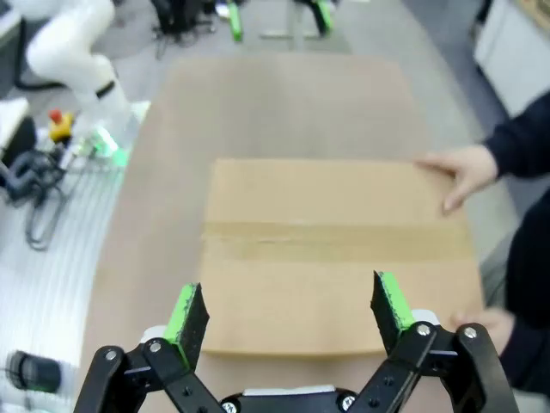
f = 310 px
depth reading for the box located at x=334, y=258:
343 mm
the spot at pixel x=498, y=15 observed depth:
1613 mm
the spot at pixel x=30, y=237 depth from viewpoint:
625 mm
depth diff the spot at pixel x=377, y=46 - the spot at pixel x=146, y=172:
1780 mm
